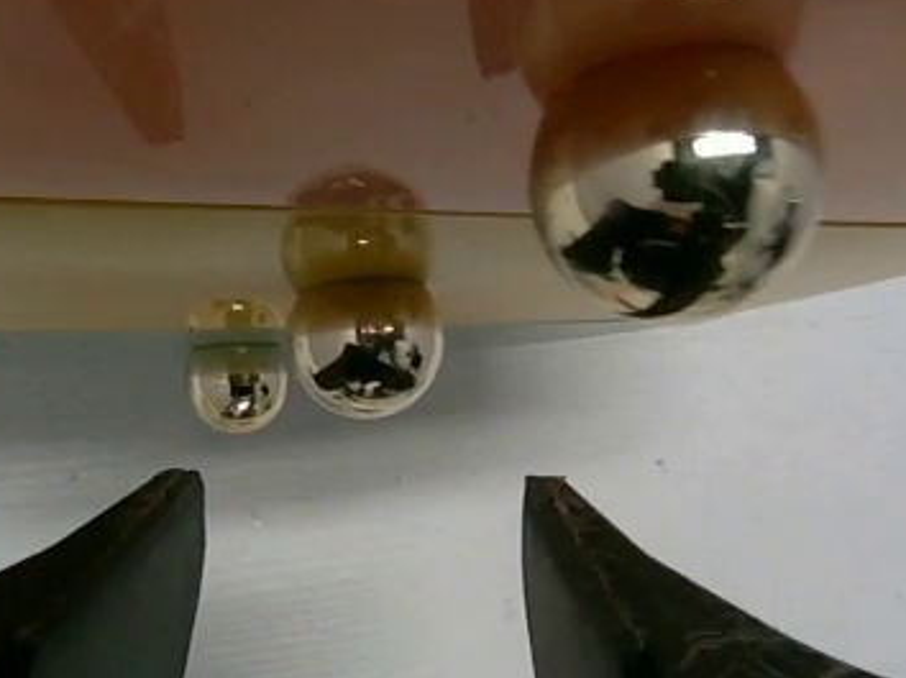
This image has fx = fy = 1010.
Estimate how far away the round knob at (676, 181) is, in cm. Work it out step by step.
Actual span ≈ 2.1 cm
Edges: (532, 191), (821, 172)
Span in pixels = sqrt((821 - 532)^2 + (191 - 172)^2) = 290 px
Depth = focal length * actual span / span in pixels = 1010 * 2.1 / 290 = 7.3 cm
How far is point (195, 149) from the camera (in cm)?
8.6
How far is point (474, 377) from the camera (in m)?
0.30
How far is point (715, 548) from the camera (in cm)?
33.1
